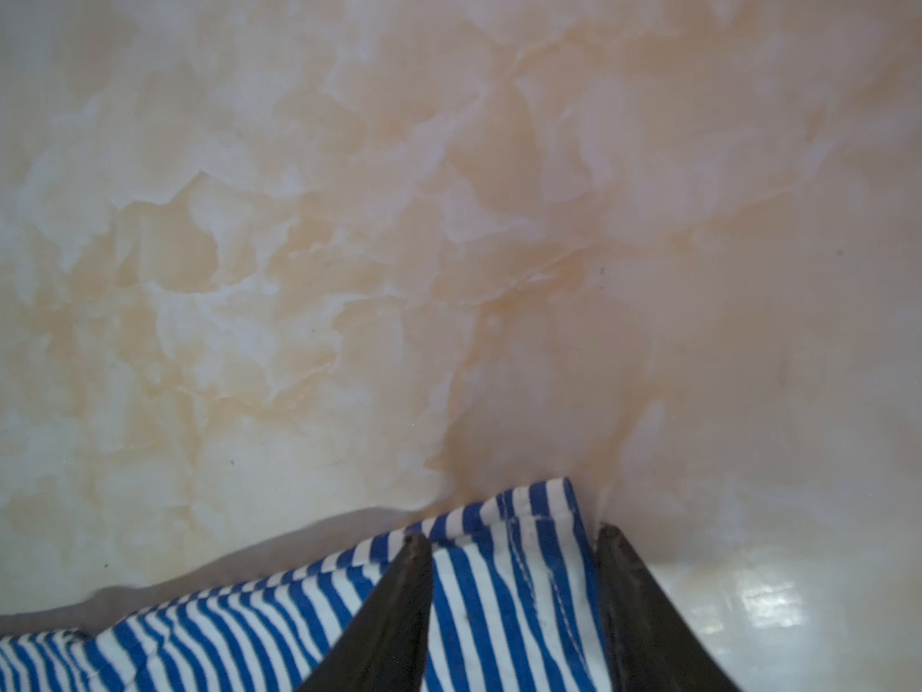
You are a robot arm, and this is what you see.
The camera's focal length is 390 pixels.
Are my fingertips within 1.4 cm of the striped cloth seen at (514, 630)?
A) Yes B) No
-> B)
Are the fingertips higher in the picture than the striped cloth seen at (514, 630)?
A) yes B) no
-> A)
